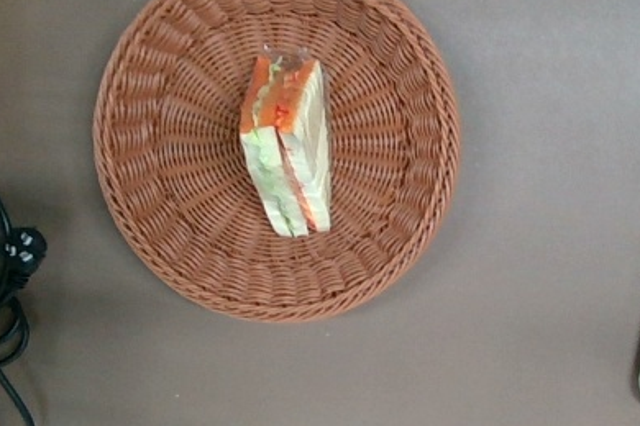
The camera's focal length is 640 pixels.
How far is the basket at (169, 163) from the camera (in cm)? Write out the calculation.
Real size ~ 29.1 cm
Opposite edges: (94, 137), (458, 137)
Apparent size = 458 - 94 = 364 px
Depth = focal length * real size / apparent size = 640 * 29.1 / 364 = 51.2 cm
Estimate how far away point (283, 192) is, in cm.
49.1
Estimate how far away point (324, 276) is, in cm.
55.9
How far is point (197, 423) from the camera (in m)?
0.623
